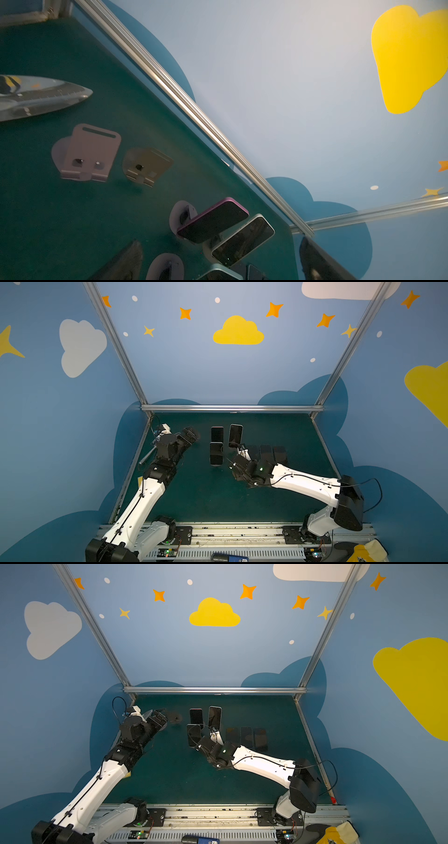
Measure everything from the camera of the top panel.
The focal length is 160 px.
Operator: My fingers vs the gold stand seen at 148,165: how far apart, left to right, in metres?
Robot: Should be 0.137 metres to the left.
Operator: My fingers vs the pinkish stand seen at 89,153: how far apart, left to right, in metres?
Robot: Should be 0.198 metres to the left.
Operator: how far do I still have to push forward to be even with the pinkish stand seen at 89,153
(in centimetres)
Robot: Estimated 15.7 centimetres.
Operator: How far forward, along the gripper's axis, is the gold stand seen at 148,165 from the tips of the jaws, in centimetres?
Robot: 20.1 centimetres in the pointing direction.
